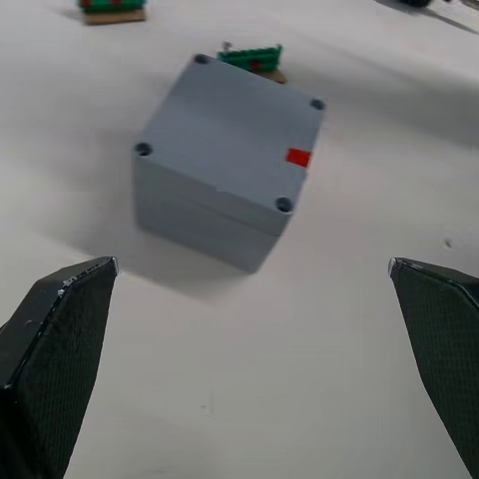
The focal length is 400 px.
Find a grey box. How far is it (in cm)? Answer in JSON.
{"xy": [218, 184], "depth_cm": 16.0}
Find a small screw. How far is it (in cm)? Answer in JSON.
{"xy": [144, 150], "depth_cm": 16.5}
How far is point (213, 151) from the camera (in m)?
0.168
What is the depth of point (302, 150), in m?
0.179
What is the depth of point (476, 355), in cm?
6.8
